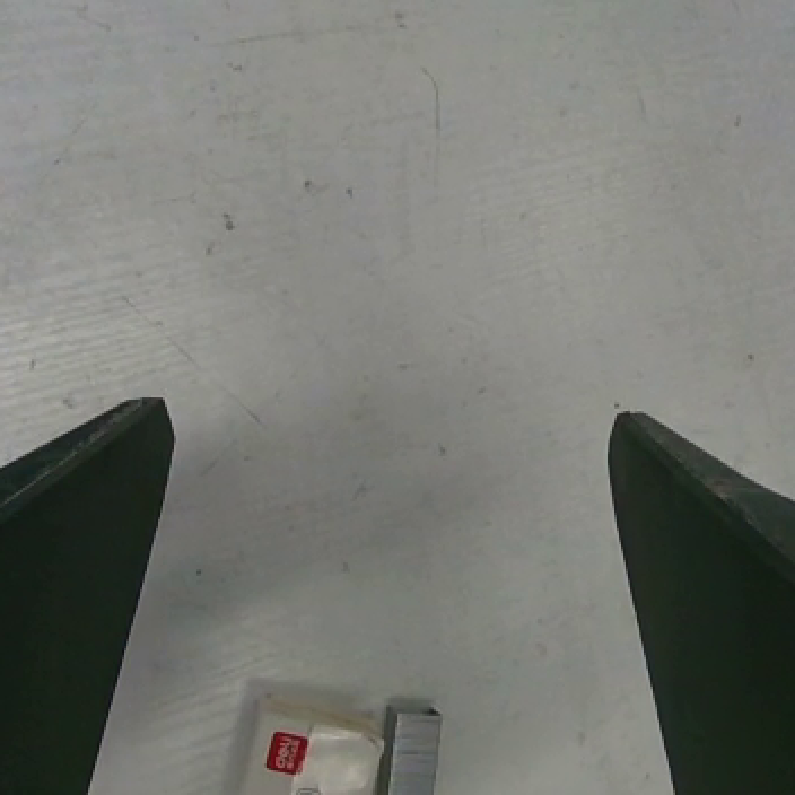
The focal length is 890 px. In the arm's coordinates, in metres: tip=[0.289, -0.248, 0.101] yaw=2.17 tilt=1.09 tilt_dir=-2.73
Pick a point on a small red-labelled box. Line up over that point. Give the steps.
Small red-labelled box: at (290, 764)
Spot straight below the gripper: (288, 444)
Offset right in the image ≈ -0.001 m
Offset up in the image ≈ -0.073 m
Image right, in the arm's axes = (cos(yaw), sin(yaw)) = (cos(2.17), sin(2.17)) = (-0.564, 0.826)
Image up, in the arm's axes = (-sin(yaw), cos(yaw)) = (-0.826, -0.564)
Move = offset right · image right + offset up · image up = -0.001 · (-0.564, 0.826) + (-0.073) · (-0.826, -0.564) = (0.061, 0.040) m
New position = tip + move = (0.289, -0.248) + (0.061, 0.040) = (0.350, -0.208) m
Distance to move = √(0.061² + 0.040²) = 0.073 m
Lined up already (within 0.02 m)? 0.073 ≥ 0.02, so no
